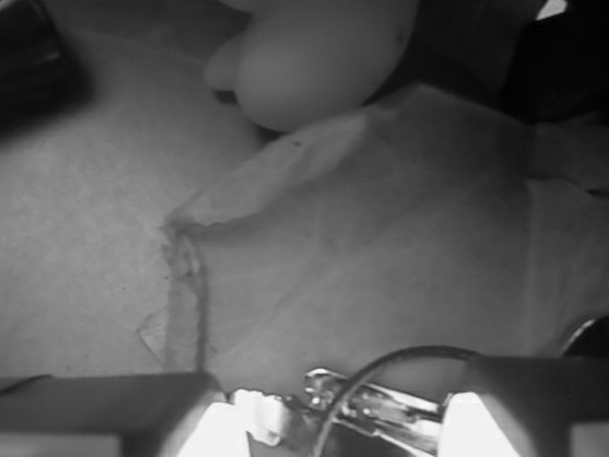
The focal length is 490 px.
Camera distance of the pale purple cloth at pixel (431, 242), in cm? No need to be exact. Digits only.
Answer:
7
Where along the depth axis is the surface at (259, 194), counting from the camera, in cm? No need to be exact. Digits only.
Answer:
6
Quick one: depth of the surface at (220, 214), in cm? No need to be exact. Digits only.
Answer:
6
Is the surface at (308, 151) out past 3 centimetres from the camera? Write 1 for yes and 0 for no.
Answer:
1
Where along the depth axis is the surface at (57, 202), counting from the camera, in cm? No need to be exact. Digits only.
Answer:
6
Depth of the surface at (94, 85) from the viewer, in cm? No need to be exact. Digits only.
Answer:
7
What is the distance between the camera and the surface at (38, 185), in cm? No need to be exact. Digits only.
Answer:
6
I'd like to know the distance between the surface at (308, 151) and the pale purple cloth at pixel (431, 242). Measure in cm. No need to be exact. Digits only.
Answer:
2
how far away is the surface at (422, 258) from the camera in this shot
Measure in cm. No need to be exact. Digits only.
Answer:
7
